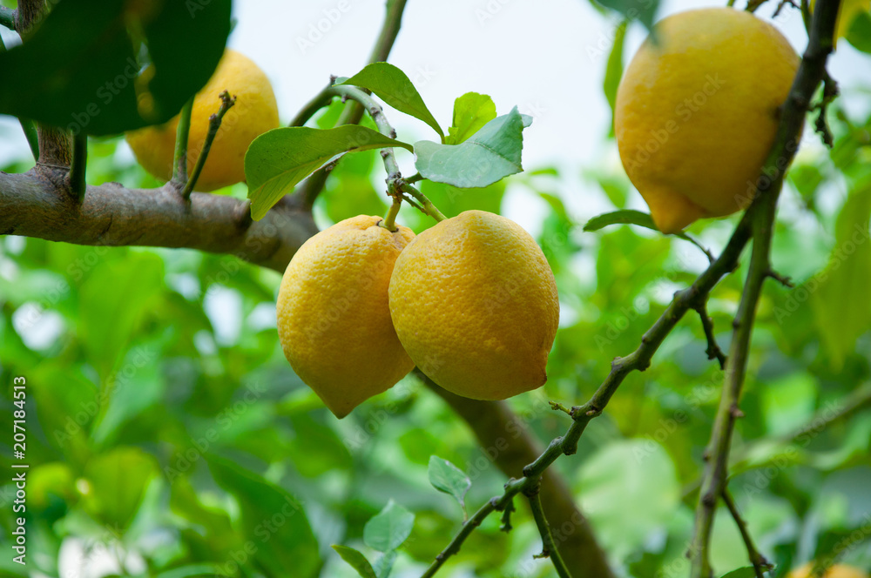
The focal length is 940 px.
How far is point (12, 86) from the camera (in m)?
0.26
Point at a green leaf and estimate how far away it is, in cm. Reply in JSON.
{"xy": [299, 157], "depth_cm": 38.6}
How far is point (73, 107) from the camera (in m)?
0.27
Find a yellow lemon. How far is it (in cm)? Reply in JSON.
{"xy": [701, 112], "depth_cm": 35.0}
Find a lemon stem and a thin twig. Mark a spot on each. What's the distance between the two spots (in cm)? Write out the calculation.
Lemon stem: at (387, 152), depth ≈ 41.7 cm
Thin twig: at (208, 141), depth ≈ 43.4 cm
Gap across the image ≈ 8.4 cm
Depth gap = 43.4 - 41.7 = 1.7 cm
Total distance = √(gap across the image² + depth gap²) = √(8.4² + 1.7²) = 8.6 cm
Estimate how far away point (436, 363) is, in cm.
37.7
